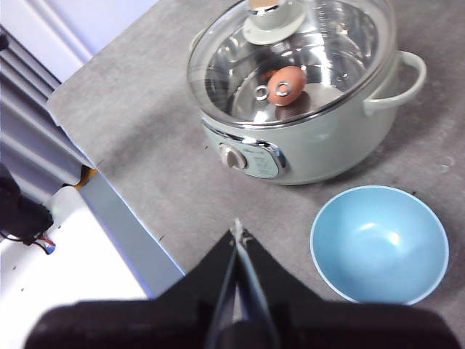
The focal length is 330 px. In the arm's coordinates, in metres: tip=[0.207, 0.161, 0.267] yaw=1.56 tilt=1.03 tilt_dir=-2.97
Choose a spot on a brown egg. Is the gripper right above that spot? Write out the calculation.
Brown egg: at (286, 83)
Where the gripper would land: (309, 344)
Offset right in the image ~ 0.016 m, ignoring height (the point only appears left of the landing spot because of the viewpoint)
Offset up in the image ~ 0.276 m
Image right, in the arm's axes = (cos(yaw), sin(yaw)) = (cos(1.56), sin(1.56)) = (0.011, 1.000)
Image up, in the arm's axes = (-sin(yaw), cos(yaw)) = (-1.000, 0.011)
Move = offset right * image right + offset up * image up = 0.016 * (0.011, 1.000) + 0.276 * (-1.000, 0.011) = (-0.276, 0.019) m
Goal = tip + move = (0.207, 0.161) + (-0.276, 0.019) = (-0.069, 0.180) m
Distance to move = sqrt((-0.276)**2 + 0.019**2) = 0.277 m
Lined up (within 0.02 m)? 0.277 >= 0.02, so no
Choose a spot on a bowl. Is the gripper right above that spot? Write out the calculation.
Bowl: at (380, 246)
Where the gripper would land: (309, 344)
Offset right in the image ~ 0.087 m
Offset up in the image ~ 0.087 m
Image right, in the arm's axes = (cos(yaw), sin(yaw)) = (cos(1.56), sin(1.56)) = (0.011, 1.000)
Image up, in the arm's axes = (-sin(yaw), cos(yaw)) = (-1.000, 0.011)
Move = offset right * image right + offset up * image up = 0.087 * (0.011, 1.000) + 0.087 * (-1.000, 0.011) = (-0.086, 0.088) m
Goal = tip + move = (0.207, 0.161) + (-0.086, 0.088) = (0.121, 0.249) m
Distance to move = sqrt((-0.086)**2 + 0.088**2) = 0.123 m
Lined up (within 0.02 m)? 0.123 >= 0.02, so no
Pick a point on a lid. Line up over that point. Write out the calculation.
Lid: at (339, 41)
Where the gripper would land: (309, 344)
Offset right in the image ~ 0.089 m
Offset up in the image ~ 0.327 m
Image right, in the arm's axes = (cos(yaw), sin(yaw)) = (cos(1.56), sin(1.56)) = (0.011, 1.000)
Image up, in the arm's axes = (-sin(yaw), cos(yaw)) = (-1.000, 0.011)
Move = offset right * image right + offset up * image up = 0.089 * (0.011, 1.000) + 0.327 * (-1.000, 0.011) = (-0.326, 0.093) m
Goal = tip + move = (0.207, 0.161) + (-0.326, 0.093) = (-0.119, 0.254) m
Distance to move = sqrt((-0.326)**2 + 0.093**2) = 0.339 m
Lined up before the move (within 0.02 m)? 0.339 >= 0.02, so no
